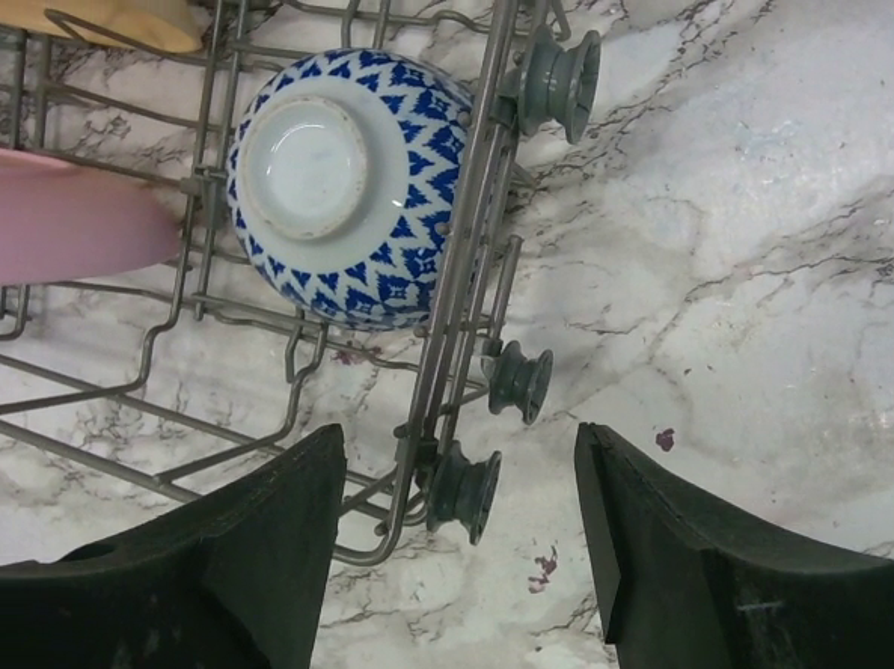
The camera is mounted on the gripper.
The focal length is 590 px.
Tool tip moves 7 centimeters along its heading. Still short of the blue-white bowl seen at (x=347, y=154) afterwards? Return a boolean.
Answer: true
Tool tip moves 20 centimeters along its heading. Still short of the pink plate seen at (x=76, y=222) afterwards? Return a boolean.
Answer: false
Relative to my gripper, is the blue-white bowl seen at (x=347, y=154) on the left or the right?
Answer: Left!
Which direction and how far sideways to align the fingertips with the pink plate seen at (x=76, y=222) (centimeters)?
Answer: That's 13.8 centimeters to the left.
